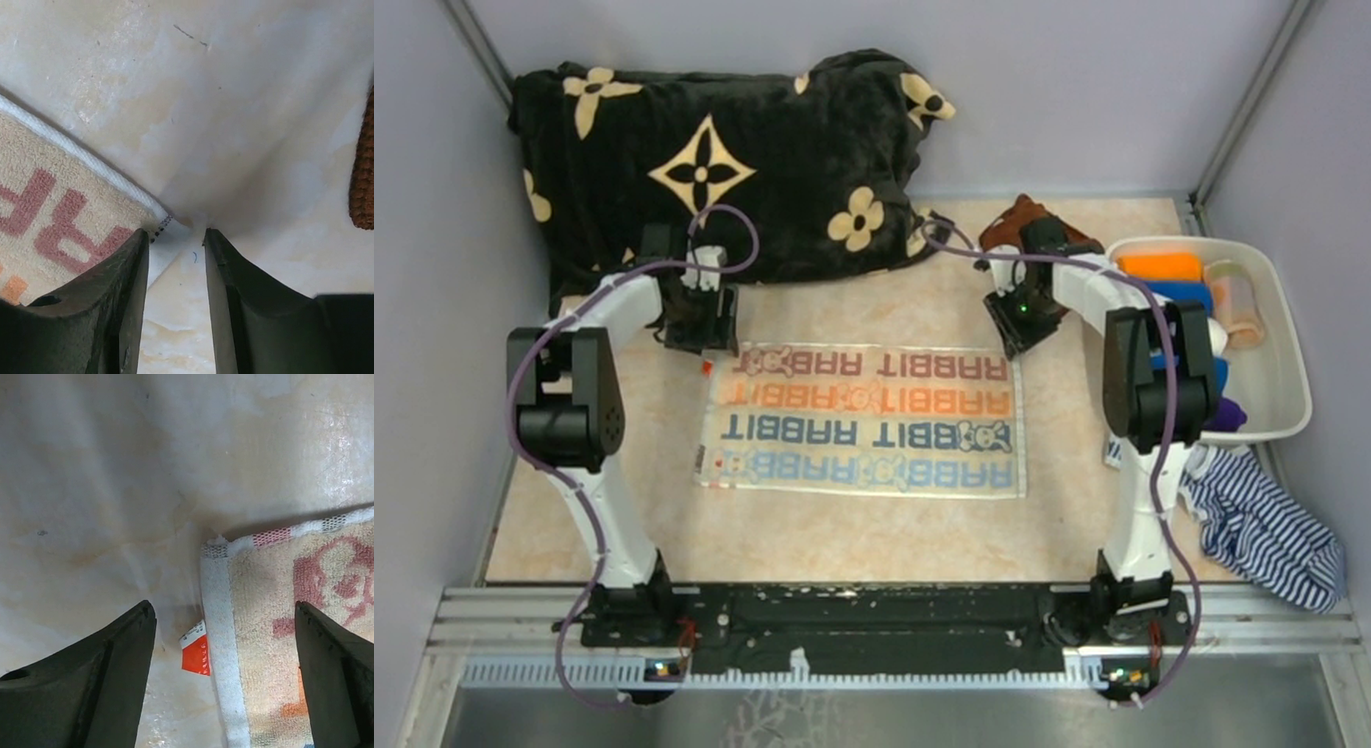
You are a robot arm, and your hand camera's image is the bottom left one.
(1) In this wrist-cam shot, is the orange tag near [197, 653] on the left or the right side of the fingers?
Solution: left
